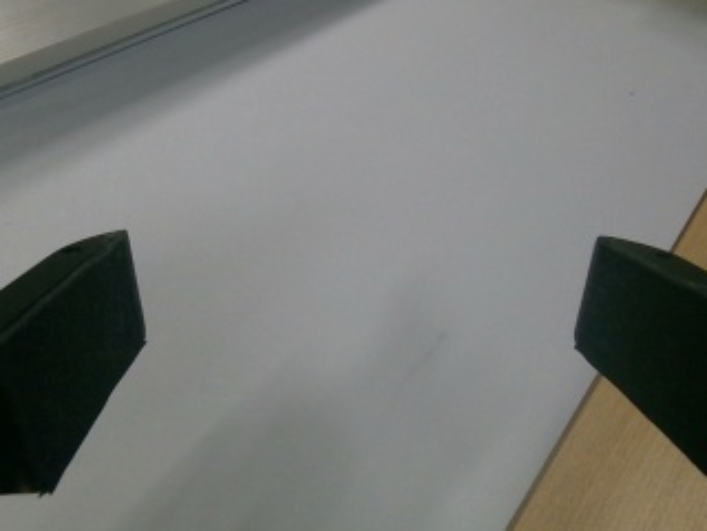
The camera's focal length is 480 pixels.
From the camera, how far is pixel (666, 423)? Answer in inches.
3.0 in
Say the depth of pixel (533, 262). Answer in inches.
7.3 in
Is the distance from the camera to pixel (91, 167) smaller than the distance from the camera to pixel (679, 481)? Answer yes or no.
no
